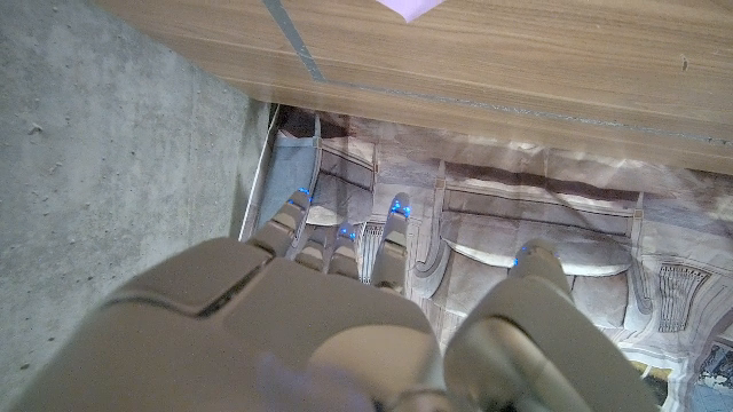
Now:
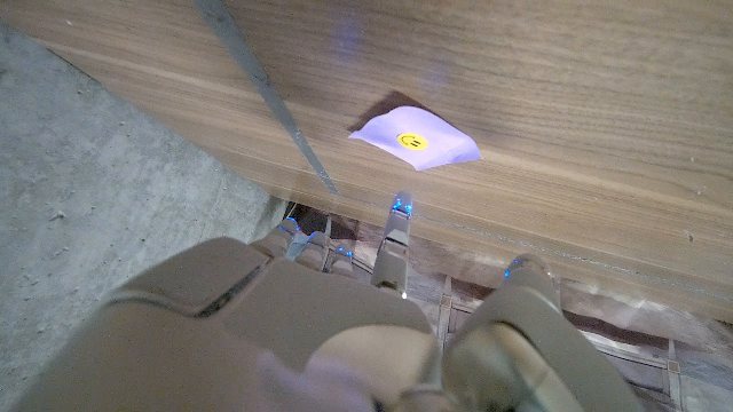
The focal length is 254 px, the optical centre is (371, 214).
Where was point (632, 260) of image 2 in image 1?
[622, 109]
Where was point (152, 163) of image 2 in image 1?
[110, 62]
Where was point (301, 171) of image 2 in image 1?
[278, 52]
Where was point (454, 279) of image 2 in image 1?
[447, 163]
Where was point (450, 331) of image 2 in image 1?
[445, 209]
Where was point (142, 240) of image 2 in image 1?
[132, 153]
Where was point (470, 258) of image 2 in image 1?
[463, 140]
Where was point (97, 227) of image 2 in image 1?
[81, 140]
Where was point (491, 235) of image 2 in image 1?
[486, 105]
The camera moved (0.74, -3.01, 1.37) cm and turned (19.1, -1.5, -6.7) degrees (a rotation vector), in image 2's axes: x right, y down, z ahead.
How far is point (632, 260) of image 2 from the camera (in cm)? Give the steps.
Same point in image 1: (622, 109)
Lens distortion: small, but non-square pixels can throw off triangulation
Depth: about 34.1 cm
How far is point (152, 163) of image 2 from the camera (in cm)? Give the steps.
Same point in image 1: (110, 62)
Lens distortion: small, but non-square pixels can throw off triangulation
Depth: about 36.1 cm
